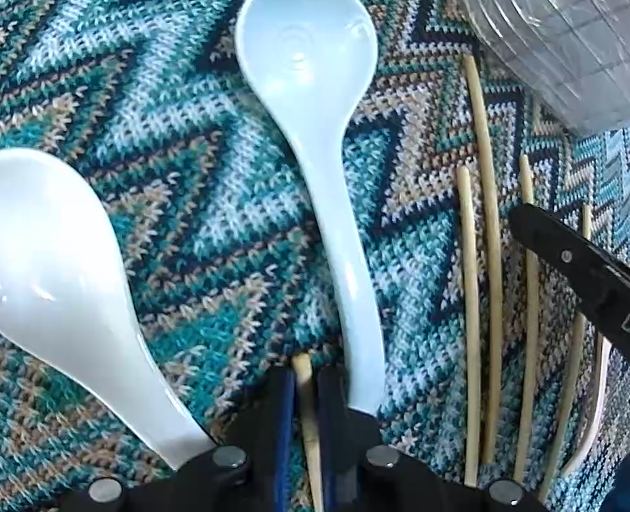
Of the two, point (604, 427) and the zigzag cloth @ (102, 48), the farther is point (604, 427).
Between point (561, 256) and point (72, 73), the one that lies farther from the camera is point (561, 256).
The depth of point (190, 165) is 11.1 centimetres.
Comparing how far point (443, 319) and point (277, 439) are from the camera, the farther is point (443, 319).
The distance from the camera to point (98, 273) comes out to 9.0 centimetres.
